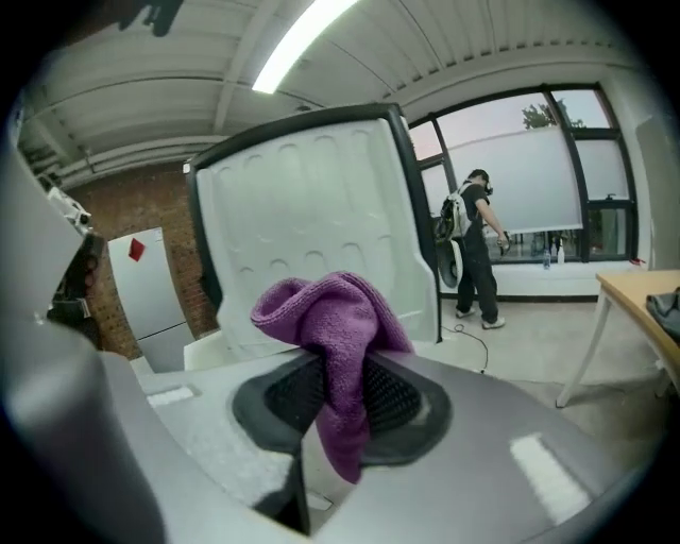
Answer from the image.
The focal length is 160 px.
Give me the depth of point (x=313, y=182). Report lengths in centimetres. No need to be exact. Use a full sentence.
The depth of point (x=313, y=182) is 23cm.
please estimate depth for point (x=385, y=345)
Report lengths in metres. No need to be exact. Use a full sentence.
In camera coordinates, point (x=385, y=345) has a depth of 0.10m.
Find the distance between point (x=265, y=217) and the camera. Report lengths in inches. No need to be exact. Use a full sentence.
The depth of point (x=265, y=217) is 9in.
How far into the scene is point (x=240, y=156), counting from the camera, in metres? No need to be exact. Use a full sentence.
Seen from the camera, point (x=240, y=156) lies at a depth of 0.21m.
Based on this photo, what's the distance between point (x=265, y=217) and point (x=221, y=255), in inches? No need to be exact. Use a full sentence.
As the crow flies, point (x=265, y=217) to point (x=221, y=255) is 4in.
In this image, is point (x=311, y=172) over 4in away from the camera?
Yes.
